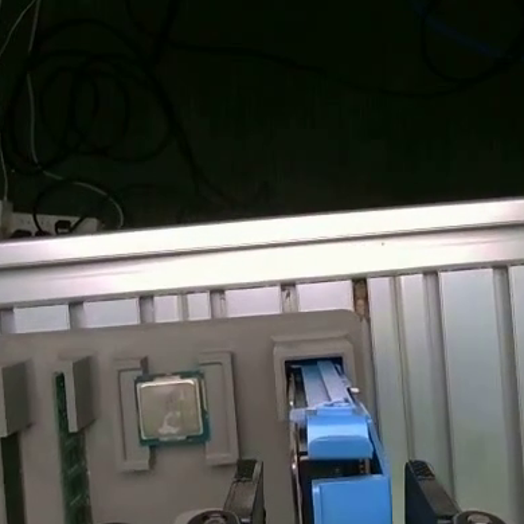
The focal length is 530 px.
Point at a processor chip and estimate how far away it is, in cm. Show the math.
Location: (168, 409)
Endpoints: (136, 411), (206, 406)
Size in the image = sqrt((206 - 136)^2 + (411 - 406)^2) = 70 px
Physical size: about 3.7 cm
Distance from the camera = focal length * physical size / size in the image = 530 * 3.7 / 70 = 28.0 cm
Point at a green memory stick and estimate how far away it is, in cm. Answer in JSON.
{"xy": [69, 457], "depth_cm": 26.8}
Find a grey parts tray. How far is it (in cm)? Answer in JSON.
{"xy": [238, 336], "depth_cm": 28.9}
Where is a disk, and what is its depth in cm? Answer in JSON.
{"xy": [347, 511], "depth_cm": 13.9}
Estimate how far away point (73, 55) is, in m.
1.13
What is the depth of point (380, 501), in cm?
13.9
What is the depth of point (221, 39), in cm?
112.5
